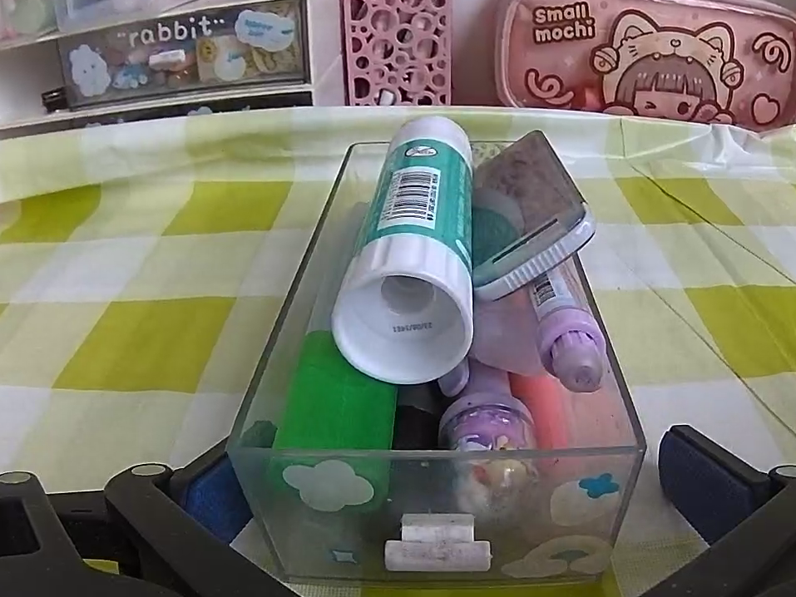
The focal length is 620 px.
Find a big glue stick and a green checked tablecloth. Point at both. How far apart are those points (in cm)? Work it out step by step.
Big glue stick: at (412, 266), depth ≈ 12.6 cm
Green checked tablecloth: at (766, 316), depth ≈ 21.8 cm
Offset across the image ≈ 12.5 cm
Depth offset = 21.8 - 12.6 = 9.2 cm
Distance = √(offset across the image² + depth offset²) = √(12.5² + 9.2²) = 15.5 cm
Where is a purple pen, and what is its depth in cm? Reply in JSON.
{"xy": [571, 337], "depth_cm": 11.9}
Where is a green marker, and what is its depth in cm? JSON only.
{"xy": [333, 407], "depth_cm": 12.6}
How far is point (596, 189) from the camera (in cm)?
31.7
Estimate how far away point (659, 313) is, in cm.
22.0
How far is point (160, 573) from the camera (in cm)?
7.0
